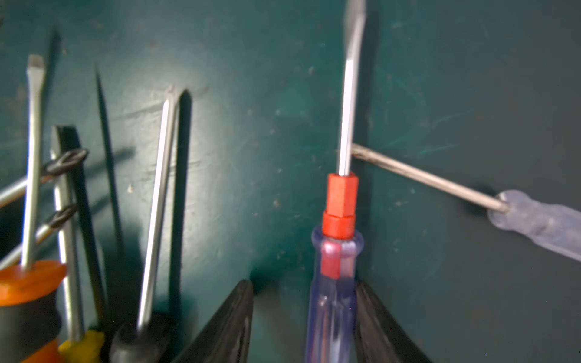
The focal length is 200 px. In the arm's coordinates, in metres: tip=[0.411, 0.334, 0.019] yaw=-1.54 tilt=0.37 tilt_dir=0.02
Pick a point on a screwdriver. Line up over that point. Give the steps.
Screwdriver: pixel (337, 242)
Where the gripper would land: (301, 287)
Gap right in the image ~ 0.014 m
Gap up in the image ~ 0.029 m
Image right, in the arm's axes = (cos(yaw), sin(yaw)) = (cos(-1.54), sin(-1.54)) = (0.031, -1.000)
Image up, in the arm's axes = (-sin(yaw), cos(yaw)) = (1.000, 0.031)
Move = gap right * image right + gap up * image up = 0.014 * (0.031, -1.000) + 0.029 * (1.000, 0.031) = (0.029, -0.013) m
Target = tip + move = (0.411, 0.334) + (0.029, -0.013) = (0.440, 0.321) m
Length of the move = sqrt(0.029**2 + (-0.013)**2) = 0.032 m
Lined up to begin with (within 0.02 m)? 0.032 >= 0.02, so no
